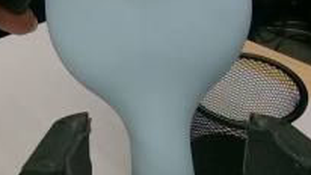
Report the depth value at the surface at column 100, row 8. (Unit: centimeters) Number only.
9.3
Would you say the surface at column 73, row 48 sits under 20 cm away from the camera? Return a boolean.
true
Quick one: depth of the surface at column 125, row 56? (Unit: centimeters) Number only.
9.1
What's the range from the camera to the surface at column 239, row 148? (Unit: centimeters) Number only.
22.9
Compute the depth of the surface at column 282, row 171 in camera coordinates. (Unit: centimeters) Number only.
8.0
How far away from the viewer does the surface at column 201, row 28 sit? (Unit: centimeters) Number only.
9.1
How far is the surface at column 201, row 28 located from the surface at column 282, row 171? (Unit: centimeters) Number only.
4.3
